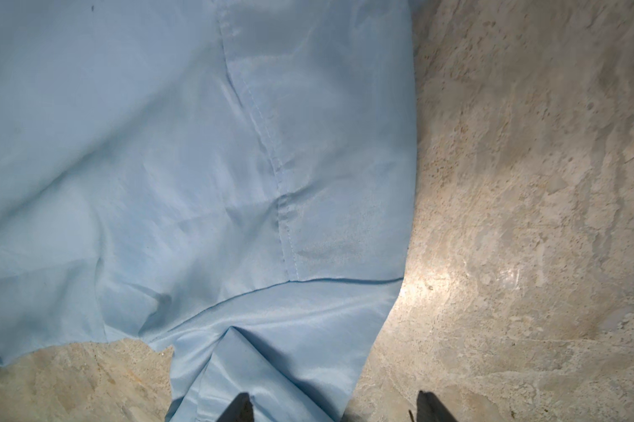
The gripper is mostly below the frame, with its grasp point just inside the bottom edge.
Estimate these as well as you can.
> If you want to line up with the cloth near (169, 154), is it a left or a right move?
left
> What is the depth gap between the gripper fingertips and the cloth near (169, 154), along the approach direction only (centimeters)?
15.1
